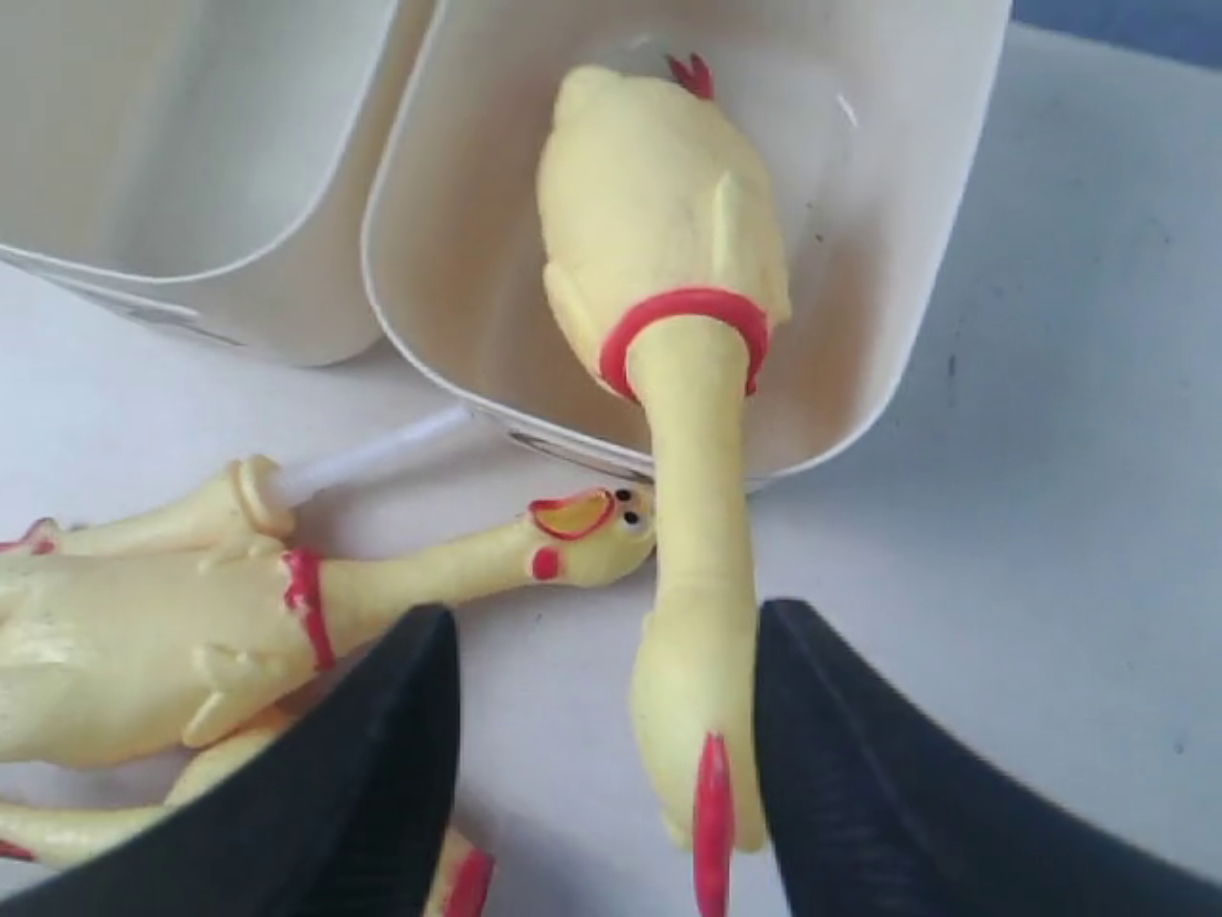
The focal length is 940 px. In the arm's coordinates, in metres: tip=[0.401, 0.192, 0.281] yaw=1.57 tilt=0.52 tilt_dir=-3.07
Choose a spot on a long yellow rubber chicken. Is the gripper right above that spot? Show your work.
Long yellow rubber chicken: at (669, 272)
Spot straight below the gripper: (621, 600)
Offset right in the picture ≈ 0.015 m
Offset up in the picture ≈ 0.104 m
Picture right, in the arm's axes = (cos(yaw), sin(yaw)) = (cos(1.57), sin(1.57)) = (0.001, 1.000)
Picture up, in the arm's axes = (-sin(yaw), cos(yaw)) = (-1.000, 0.001)
Move = offset right × picture right + offset up × picture up = 0.015 × (0.001, 1.000) + 0.104 × (-1.000, 0.001) = (-0.104, 0.015) m
Target = tip + move = (0.401, 0.192) + (-0.104, 0.015) = (0.297, 0.207) m
Distance to move = √((-0.104)² + 0.015²) = 0.105 m
Lined up (within 0.02 m)? 0.105 ≥ 0.02, so no
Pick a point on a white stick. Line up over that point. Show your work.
White stick: at (298, 482)
Spot straight below the gripper: (621, 600)
Offset right in the picture ≈ -0.142 m
Offset up in the picture ≈ 0.050 m
Picture right, in the arm's axes = (cos(yaw), sin(yaw)) = (cos(1.57), sin(1.57)) = (0.001, 1.000)
Picture up, in the arm's axes = (-sin(yaw), cos(yaw)) = (-1.000, 0.001)
Move = offset right × picture right + offset up × picture up = -0.142 × (0.001, 1.000) + 0.050 × (-1.000, 0.001) = (-0.050, -0.142) m
Target = tip + move = (0.401, 0.192) + (-0.050, -0.142) = (0.351, 0.050) m
Distance to move = √((-0.050)² + (-0.142)²) = 0.151 m
Lined up to begin with (within 0.02 m)? 0.151 ≥ 0.02, so no
